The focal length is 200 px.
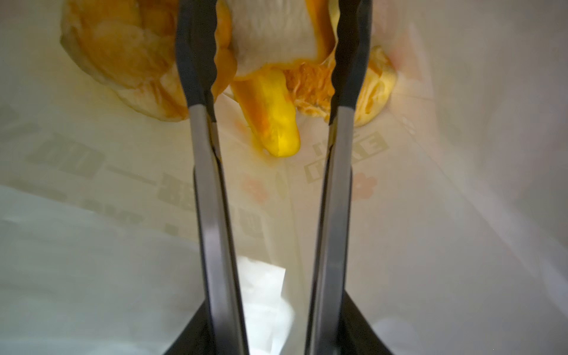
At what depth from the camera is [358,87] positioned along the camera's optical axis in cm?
7.4

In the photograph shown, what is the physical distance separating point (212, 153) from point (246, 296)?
0.234 meters

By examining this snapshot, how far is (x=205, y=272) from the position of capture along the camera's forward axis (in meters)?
0.065

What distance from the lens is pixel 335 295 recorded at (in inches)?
2.38

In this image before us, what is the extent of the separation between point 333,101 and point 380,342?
0.244 feet

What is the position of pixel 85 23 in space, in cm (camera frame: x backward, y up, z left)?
(-10.1, 7.2, 9.8)

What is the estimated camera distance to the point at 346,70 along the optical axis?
0.077 m

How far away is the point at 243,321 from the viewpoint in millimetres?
66

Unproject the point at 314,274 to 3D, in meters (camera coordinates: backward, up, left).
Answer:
(-0.064, -0.030, -0.011)

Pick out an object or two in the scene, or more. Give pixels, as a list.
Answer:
- toast slice [274,33]
- pointed roll [270,113]

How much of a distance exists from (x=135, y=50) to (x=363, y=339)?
16.0cm

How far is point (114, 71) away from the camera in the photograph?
0.114 metres

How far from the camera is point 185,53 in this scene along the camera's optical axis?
76 millimetres

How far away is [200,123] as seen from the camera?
2.78 inches
